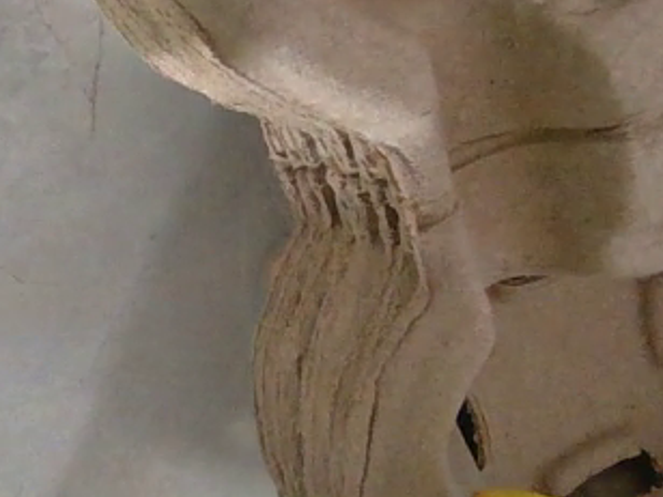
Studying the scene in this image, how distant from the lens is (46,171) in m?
0.136

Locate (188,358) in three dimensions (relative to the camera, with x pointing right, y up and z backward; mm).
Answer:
(-27, -20, -157)

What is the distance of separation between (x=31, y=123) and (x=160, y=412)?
5.8 centimetres

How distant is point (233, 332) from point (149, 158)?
3.8 cm

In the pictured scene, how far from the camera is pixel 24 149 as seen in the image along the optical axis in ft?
0.437

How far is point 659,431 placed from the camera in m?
0.157

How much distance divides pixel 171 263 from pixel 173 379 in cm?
2.2

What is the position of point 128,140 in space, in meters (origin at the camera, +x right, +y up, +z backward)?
(-0.035, 0.019, -0.142)

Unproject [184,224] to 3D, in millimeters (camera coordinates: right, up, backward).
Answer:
(-27, 4, -151)

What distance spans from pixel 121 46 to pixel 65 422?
6.7 cm

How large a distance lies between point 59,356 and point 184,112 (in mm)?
48

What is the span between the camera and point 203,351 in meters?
0.158

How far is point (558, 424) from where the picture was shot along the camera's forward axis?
149 millimetres

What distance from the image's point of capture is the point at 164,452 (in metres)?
0.158

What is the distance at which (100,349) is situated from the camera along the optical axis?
14.7 centimetres

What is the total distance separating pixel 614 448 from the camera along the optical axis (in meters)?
0.154

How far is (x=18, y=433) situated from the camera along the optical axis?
142mm
